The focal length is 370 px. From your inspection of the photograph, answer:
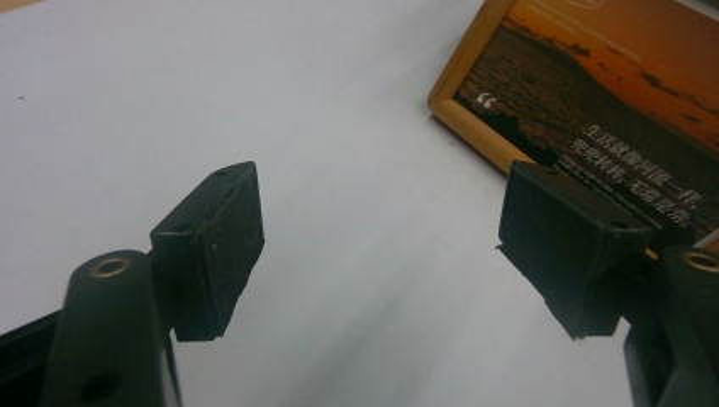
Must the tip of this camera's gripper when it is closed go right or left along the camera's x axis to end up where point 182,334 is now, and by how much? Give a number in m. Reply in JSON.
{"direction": "left", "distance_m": 0.043}

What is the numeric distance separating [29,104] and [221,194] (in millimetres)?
217

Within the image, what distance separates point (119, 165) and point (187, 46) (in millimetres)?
115

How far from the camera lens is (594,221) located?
0.250ft

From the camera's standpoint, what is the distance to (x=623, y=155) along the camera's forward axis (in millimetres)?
186

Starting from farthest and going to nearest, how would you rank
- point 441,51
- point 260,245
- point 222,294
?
1. point 441,51
2. point 260,245
3. point 222,294

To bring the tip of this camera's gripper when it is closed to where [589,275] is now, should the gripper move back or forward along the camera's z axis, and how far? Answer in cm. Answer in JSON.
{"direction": "back", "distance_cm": 3.0}

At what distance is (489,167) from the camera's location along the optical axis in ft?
0.756

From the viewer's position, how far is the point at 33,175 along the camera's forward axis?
19.0 centimetres

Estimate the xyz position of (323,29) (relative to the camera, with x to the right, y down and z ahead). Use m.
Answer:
(-0.030, -0.142, 0.298)

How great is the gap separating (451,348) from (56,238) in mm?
190

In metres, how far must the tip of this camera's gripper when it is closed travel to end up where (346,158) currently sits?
0.117

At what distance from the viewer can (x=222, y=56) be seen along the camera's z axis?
0.866 ft

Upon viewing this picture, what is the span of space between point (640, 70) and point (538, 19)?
0.179 feet

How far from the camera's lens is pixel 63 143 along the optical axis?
8.04 inches

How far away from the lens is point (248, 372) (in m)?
0.148

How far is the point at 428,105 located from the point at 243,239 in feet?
0.601

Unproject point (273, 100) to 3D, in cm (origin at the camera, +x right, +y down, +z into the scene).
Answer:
(-5.7, -6.8, 24.3)

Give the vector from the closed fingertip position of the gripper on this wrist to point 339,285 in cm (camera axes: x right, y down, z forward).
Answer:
(-1.4, 4.3, 6.6)

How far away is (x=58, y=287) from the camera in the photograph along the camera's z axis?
159mm

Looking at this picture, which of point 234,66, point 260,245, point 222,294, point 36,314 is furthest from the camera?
point 234,66

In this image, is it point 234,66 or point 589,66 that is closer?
point 589,66

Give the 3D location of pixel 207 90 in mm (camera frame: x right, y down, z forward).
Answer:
(-100, -75, 242)

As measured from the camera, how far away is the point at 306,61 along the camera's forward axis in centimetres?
27.1

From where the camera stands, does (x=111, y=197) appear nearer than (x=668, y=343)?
No

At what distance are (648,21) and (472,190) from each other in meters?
0.112

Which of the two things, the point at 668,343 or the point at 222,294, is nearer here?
the point at 668,343
